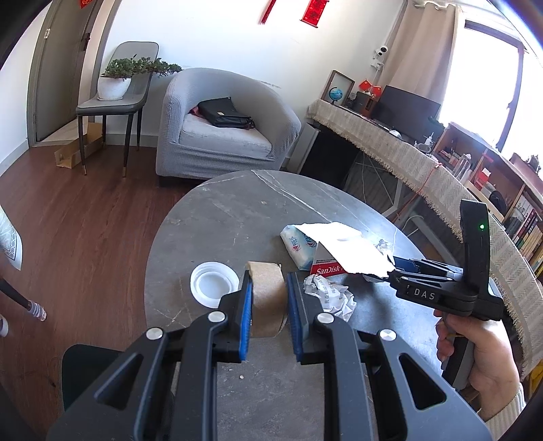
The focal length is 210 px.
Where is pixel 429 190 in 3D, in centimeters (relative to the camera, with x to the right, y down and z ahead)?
(70.9, -15.2, 71.8)

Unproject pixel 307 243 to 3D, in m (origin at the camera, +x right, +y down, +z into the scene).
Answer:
(0.041, 0.020, 0.219)

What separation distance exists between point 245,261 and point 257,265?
80 millimetres

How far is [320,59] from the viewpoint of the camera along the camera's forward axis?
4.022 feet

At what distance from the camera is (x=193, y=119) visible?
99.1 centimetres

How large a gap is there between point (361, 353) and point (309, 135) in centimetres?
162.4

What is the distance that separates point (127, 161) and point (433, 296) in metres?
1.548

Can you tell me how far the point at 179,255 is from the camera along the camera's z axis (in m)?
0.176

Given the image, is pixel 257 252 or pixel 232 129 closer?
pixel 257 252

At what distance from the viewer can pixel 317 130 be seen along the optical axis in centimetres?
140.8

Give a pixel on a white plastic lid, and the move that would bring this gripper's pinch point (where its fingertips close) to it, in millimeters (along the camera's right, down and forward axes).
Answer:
(214,283), offset (-45, 14, 33)

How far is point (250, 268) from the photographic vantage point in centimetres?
11.9

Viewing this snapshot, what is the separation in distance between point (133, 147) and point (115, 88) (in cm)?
59.4

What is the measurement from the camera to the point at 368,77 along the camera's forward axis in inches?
54.19

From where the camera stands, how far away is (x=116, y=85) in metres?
0.718

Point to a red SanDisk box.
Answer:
(328, 270)

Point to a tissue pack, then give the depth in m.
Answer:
(299, 245), 0.221 m

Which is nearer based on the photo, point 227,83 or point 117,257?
point 117,257

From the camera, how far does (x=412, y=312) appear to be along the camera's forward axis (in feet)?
0.717

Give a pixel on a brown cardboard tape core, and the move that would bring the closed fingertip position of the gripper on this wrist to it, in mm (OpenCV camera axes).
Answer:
(266,299), offset (-1, 5, -24)

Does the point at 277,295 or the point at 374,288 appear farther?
the point at 374,288
